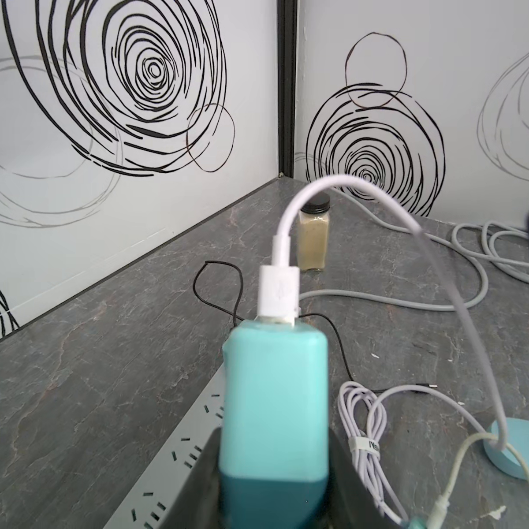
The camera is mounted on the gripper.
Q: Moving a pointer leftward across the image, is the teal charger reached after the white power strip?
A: no
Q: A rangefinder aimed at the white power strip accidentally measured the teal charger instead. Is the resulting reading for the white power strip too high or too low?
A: too low
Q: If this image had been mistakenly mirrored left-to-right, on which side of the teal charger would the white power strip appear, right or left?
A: right
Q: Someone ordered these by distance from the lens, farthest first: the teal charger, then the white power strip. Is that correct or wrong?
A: wrong
